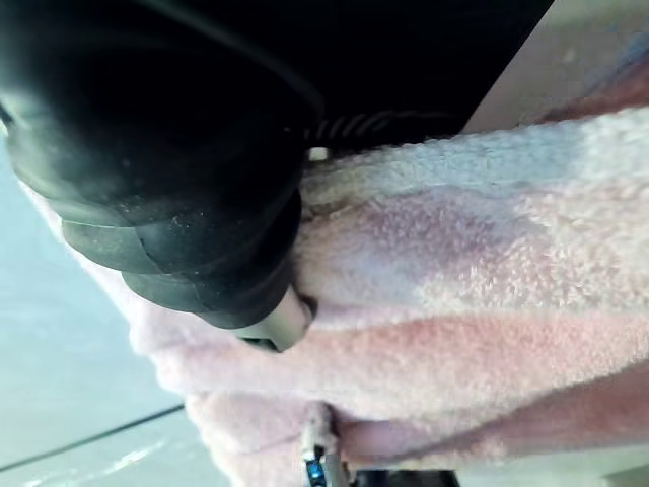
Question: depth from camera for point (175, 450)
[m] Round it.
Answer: approximately 0.35 m

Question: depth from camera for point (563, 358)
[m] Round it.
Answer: approximately 0.09 m

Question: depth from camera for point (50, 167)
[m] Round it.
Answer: approximately 0.05 m

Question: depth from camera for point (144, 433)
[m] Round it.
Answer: approximately 0.34 m

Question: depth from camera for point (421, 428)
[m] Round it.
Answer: approximately 0.12 m

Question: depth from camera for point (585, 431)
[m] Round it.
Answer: approximately 0.12 m

